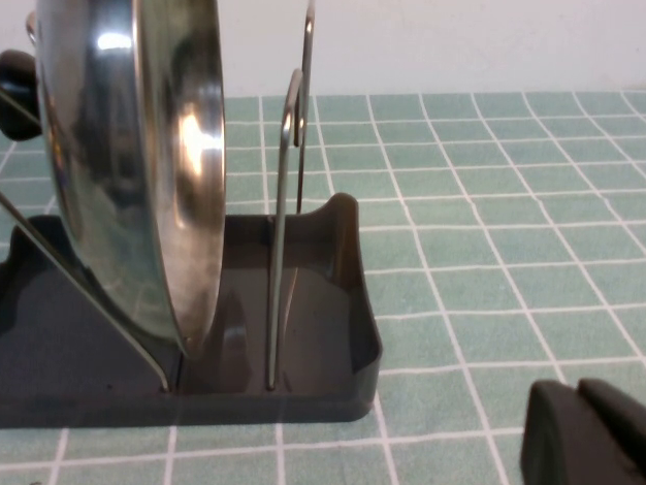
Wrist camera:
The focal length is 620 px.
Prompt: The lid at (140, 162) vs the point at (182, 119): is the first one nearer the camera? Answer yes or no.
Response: Yes

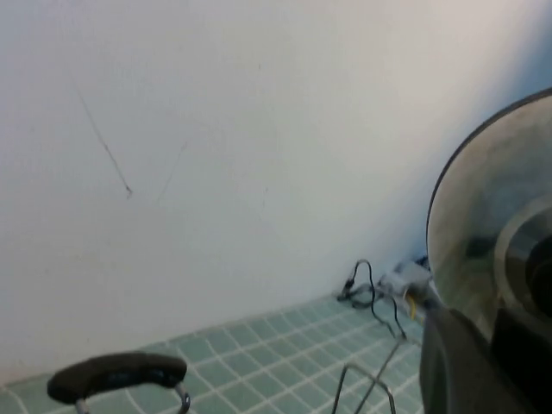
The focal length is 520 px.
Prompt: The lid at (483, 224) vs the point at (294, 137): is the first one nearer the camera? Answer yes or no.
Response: Yes

